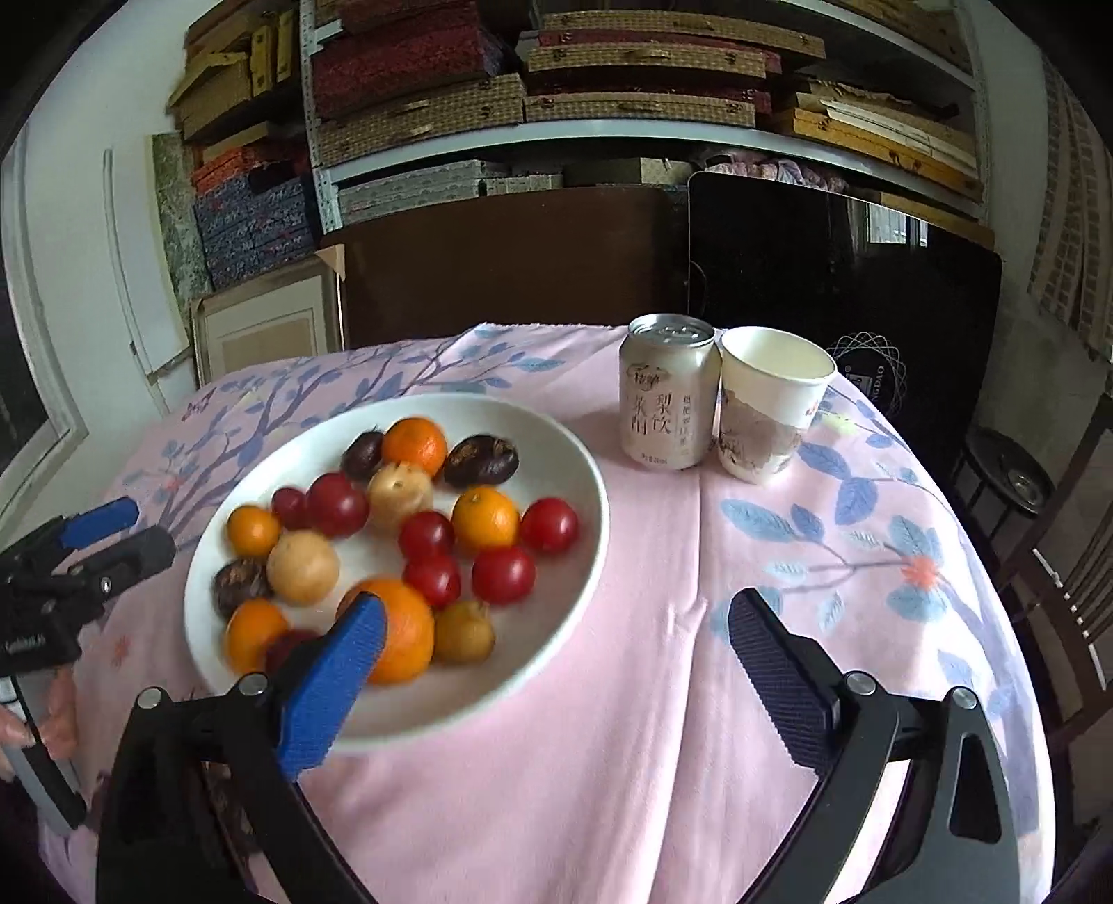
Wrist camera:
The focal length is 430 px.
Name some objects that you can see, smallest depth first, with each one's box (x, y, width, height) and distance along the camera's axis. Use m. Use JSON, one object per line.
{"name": "orange fruit", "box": [337, 576, 98, 109], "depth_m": 0.150}
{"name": "orange fruit", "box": [225, 599, 65, 76], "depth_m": 0.157}
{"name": "dark brown fruit", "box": [214, 558, 59, 63], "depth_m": 0.186}
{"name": "red cherry tomato", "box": [402, 555, 59, 54], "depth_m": 0.187}
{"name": "red cherry tomato", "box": [472, 546, 64, 59], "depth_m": 0.188}
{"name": "paper cup", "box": [718, 326, 117, 158], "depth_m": 0.204}
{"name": "orange fruit", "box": [451, 485, 69, 66], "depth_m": 0.207}
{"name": "red cherry tomato", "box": [520, 497, 59, 57], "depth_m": 0.208}
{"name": "orange fruit", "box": [226, 505, 56, 53], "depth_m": 0.209}
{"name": "red cherry tomato", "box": [398, 510, 57, 51], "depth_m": 0.210}
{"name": "red cherry tomato", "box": [307, 472, 62, 66], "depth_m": 0.221}
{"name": "red cherry tomato", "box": [271, 487, 39, 44], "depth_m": 0.235}
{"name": "orange fruit", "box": [381, 417, 68, 60], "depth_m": 0.257}
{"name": "white plate", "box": [184, 394, 425, 358], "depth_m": 0.257}
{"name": "dark brown fruit", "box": [442, 435, 78, 55], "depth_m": 0.258}
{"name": "dark brown fruit", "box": [341, 430, 43, 51], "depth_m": 0.265}
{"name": "metal shelf", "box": [315, 119, 666, 113], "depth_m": 0.812}

